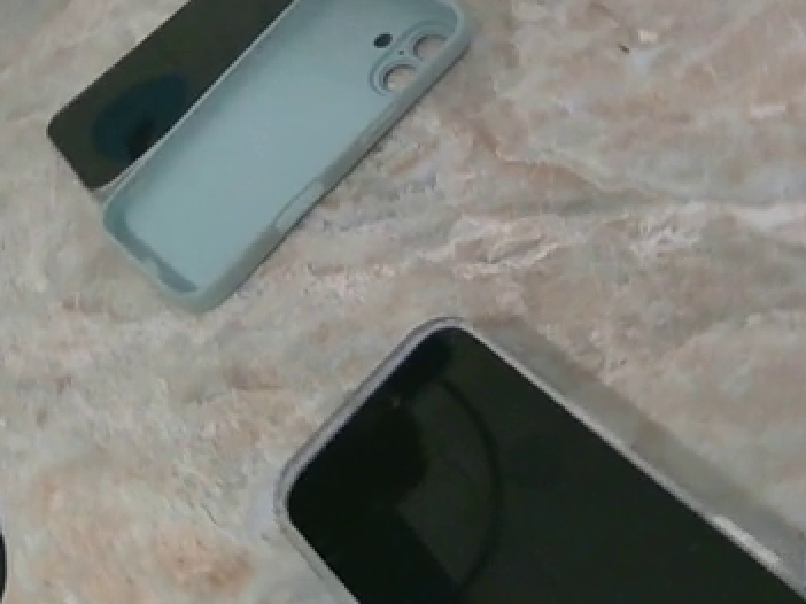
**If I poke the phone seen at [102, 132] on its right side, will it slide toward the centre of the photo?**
no

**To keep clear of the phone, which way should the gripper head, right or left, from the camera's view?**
right

